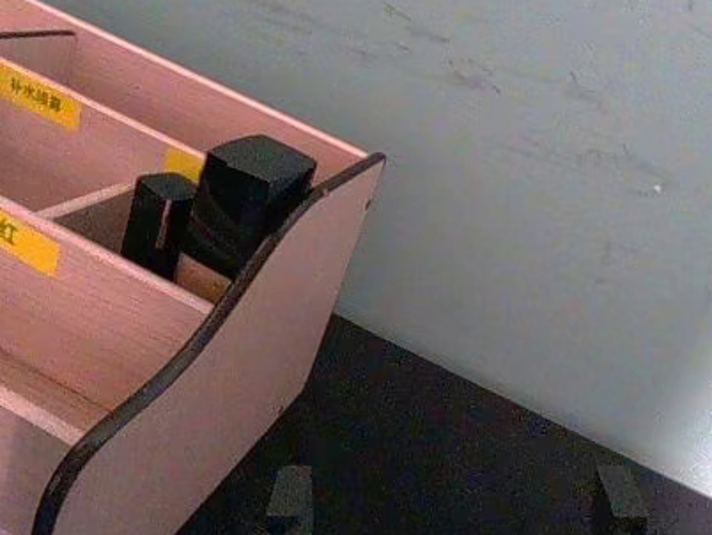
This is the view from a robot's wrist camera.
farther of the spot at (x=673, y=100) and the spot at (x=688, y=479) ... the spot at (x=688, y=479)
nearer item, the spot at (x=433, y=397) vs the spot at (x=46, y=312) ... the spot at (x=46, y=312)
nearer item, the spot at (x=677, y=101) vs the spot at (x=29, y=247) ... the spot at (x=29, y=247)
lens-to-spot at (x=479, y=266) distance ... 420 mm
